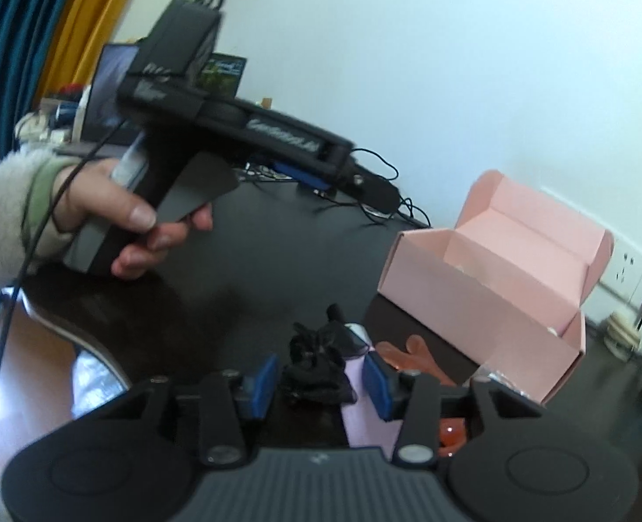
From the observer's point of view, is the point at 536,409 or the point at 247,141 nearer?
the point at 536,409

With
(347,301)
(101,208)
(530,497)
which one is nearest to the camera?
(530,497)

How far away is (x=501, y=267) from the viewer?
1.007 ft

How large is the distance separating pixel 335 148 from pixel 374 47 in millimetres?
611

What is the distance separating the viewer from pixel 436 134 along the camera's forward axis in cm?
57.1

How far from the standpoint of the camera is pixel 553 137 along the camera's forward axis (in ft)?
1.446

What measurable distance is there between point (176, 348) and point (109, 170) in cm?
12.1

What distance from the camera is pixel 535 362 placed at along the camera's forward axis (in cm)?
19.6

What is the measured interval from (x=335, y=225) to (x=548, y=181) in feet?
1.327

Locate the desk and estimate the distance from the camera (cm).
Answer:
(246, 268), 24.9 cm

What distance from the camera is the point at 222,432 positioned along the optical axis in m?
0.059

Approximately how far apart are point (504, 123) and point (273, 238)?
0.481 m

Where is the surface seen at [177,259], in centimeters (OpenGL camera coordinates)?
(-11.2, 0.2, -23.7)

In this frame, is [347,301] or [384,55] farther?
[384,55]

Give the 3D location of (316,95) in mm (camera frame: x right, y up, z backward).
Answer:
(-10, 392, -697)

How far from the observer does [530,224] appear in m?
0.343

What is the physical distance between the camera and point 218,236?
29.4cm

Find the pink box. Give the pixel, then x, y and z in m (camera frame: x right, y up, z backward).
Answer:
[482,299], at (0.122, -0.028, -0.222)

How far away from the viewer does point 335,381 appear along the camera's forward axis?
0.434 feet
